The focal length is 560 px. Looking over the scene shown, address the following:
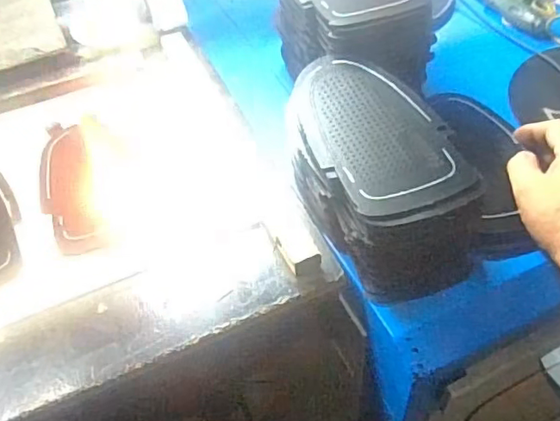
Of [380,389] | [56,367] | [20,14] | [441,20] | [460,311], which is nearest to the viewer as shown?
[56,367]

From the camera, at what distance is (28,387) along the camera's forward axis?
1.269ft

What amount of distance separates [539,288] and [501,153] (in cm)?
13.3

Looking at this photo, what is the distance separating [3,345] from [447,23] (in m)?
0.569

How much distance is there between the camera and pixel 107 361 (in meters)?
0.393

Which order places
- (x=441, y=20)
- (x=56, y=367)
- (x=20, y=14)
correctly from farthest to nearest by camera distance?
(x=441, y=20)
(x=20, y=14)
(x=56, y=367)

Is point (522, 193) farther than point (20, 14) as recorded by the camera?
No

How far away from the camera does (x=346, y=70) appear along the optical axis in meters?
0.462

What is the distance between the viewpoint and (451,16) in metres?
0.667

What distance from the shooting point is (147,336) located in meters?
0.403

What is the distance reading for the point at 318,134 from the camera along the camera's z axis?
42.7 cm

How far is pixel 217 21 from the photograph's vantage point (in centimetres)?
70.9

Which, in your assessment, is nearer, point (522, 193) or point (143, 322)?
point (143, 322)

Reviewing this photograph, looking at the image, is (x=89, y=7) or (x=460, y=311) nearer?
(x=460, y=311)

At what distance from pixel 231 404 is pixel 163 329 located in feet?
0.882

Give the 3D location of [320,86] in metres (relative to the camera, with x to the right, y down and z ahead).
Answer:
(0.033, -0.100, 0.453)

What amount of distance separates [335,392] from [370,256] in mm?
265

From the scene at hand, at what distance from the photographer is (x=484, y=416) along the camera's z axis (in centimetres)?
102.3

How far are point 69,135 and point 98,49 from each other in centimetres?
11.3

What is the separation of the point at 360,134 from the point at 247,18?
37.2 centimetres

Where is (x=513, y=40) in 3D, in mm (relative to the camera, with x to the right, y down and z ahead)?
(265, -192, 633)

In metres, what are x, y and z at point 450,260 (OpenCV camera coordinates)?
(0.137, 0.040, 0.449)

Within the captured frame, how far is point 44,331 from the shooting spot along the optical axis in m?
0.413
